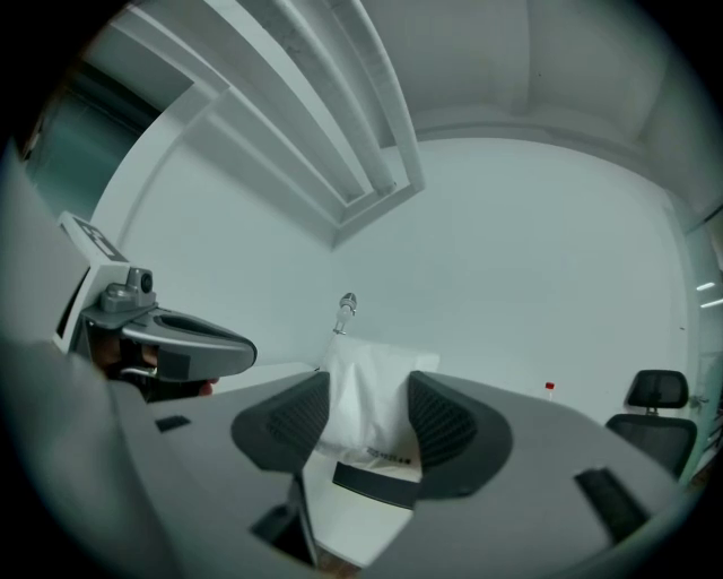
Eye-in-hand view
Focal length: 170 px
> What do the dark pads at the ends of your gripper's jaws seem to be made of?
They look like they're made of textured black rubber or plastic.
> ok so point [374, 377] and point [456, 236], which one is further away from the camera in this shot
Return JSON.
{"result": "point [456, 236]"}
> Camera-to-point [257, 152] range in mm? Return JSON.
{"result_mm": 571}
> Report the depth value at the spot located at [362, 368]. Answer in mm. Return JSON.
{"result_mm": 112}
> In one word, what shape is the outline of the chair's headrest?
Rectangular
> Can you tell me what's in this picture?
Through a wide fisheye view, your two grey gripper jaws point toward a white, bag-like item on a white surface in a pale room, with another gripper-like device on the left and a black office chair on the right.
